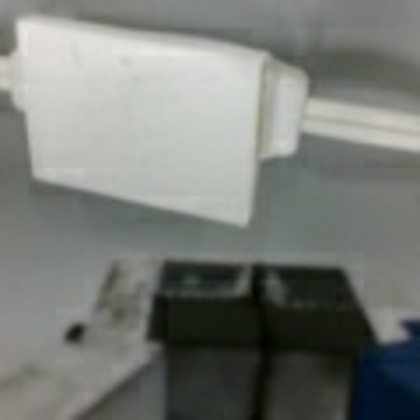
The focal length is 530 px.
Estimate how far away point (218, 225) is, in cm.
13.1
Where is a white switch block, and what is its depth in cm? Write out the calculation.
Position in the image: (148, 124)
Endpoints: (130, 202), (167, 38)
Apparent size = sqrt((167 - 130)^2 + (202 - 38)^2) = 168 px
True size ≈ 3.0 cm
Distance = focal length * true size / apparent size = 530 * 3.0 / 168 = 9.5 cm
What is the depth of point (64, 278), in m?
0.142
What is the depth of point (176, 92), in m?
0.089
